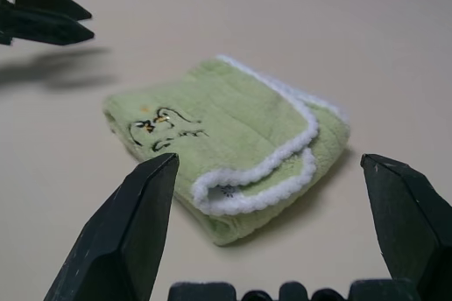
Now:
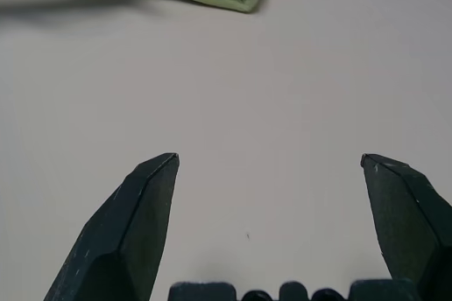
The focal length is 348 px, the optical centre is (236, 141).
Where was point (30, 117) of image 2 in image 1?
[36, 203]
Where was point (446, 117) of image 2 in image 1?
out of view
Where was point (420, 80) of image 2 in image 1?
[446, 133]
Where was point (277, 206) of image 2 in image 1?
out of view
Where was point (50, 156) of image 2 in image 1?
[53, 248]
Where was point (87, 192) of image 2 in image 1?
hidden
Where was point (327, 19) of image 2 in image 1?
[340, 71]
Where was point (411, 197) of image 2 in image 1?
on the gripper
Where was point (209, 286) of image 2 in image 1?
on the gripper
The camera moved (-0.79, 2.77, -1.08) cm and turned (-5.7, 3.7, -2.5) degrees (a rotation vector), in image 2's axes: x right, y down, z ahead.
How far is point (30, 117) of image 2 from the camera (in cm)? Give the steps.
In image 1: (36, 203)
Lens distortion: small
With the camera's turn undone = (36, 203) rotated by (5.7, -3.7, 2.5) degrees = (6, 160)
Parallax in y = 160 - 117 = 43 px
Pixels from centre = 160 - 141 = 19 px
Depth = (focal length * move down - pixels from centre * move ahead) / parallax = (348 * 2.77 - 19 * (-1.08)) / 43 = (963.96 - (-20.52)) / 43 = 984.48 / 43 = 22.9 cm
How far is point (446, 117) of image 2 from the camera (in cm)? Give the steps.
In image 1: out of view, so can't triangulate
Estimated depth: about 28.3 cm
